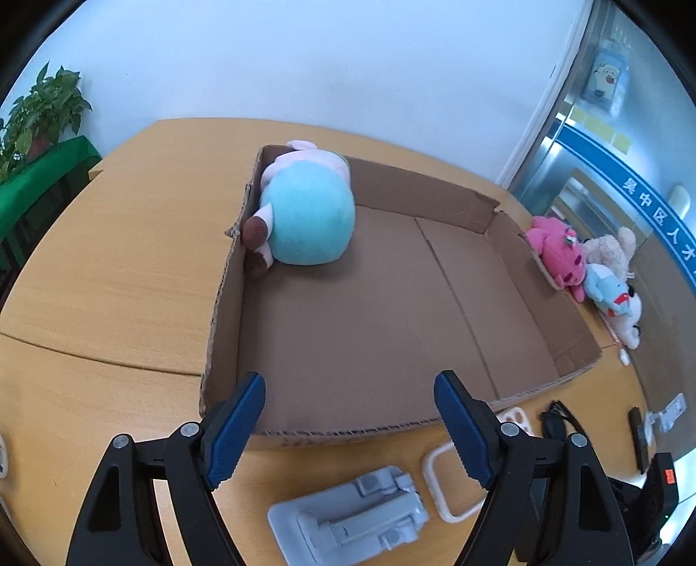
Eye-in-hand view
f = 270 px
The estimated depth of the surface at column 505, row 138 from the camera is 81.7 centimetres.
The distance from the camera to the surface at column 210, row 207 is 33.2 centimetres.
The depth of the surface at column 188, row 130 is 52.9 centimetres.
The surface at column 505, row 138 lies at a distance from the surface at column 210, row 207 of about 110.3 centimetres.
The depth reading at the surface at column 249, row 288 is 25.9 centimetres.
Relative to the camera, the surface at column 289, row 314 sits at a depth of 25.4 centimetres.
